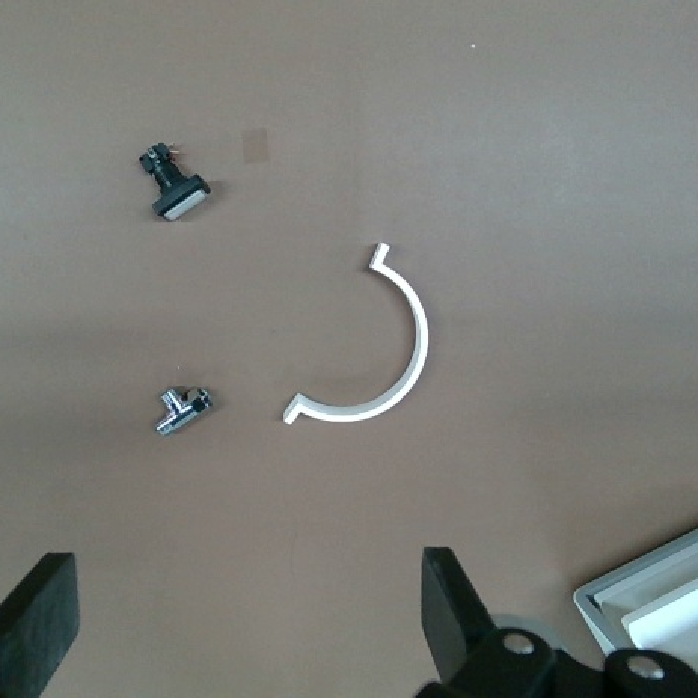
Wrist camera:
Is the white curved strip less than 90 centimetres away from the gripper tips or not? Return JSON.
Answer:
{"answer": true}
